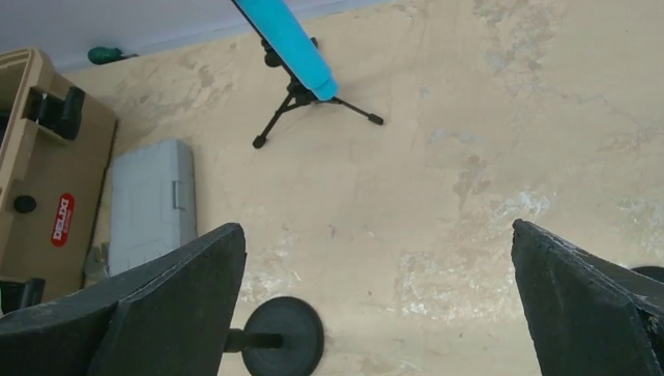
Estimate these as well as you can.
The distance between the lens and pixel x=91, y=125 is 30.1 inches.
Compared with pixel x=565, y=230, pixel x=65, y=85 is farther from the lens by 7.7 inches.
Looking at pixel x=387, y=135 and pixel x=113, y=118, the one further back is pixel x=113, y=118.
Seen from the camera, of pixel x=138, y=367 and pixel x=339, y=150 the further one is pixel x=339, y=150.
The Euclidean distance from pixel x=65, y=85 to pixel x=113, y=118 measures 4.6 inches.
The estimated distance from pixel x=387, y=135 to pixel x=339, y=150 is 2.9 inches.
